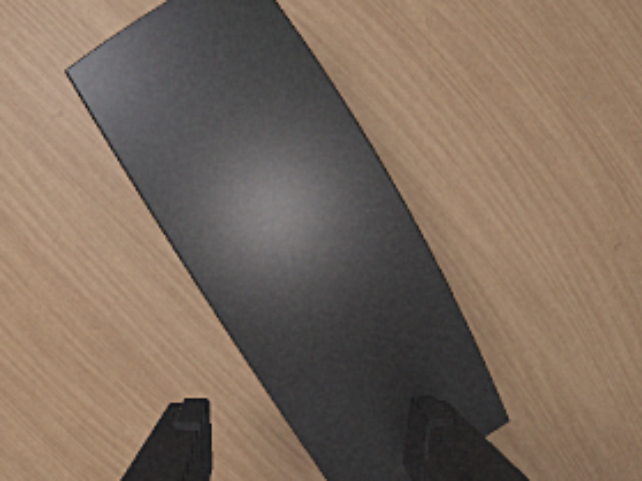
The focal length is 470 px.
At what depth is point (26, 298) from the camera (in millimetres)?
131

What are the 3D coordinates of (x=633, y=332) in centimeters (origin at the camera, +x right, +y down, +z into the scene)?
(12.4, 3.1, 15.6)

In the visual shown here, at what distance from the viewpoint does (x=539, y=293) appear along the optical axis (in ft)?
0.491

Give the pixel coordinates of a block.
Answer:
(286, 226)

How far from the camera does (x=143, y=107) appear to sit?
0.320 ft

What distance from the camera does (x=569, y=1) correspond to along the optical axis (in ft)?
0.473

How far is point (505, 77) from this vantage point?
143mm

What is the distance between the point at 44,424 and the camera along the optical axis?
134mm

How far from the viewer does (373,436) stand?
0.109 metres

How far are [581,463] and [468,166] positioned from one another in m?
0.127

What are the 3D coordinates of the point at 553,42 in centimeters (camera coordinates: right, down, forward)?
(8.2, -7.1, 14.4)

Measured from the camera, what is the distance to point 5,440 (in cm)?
13.3
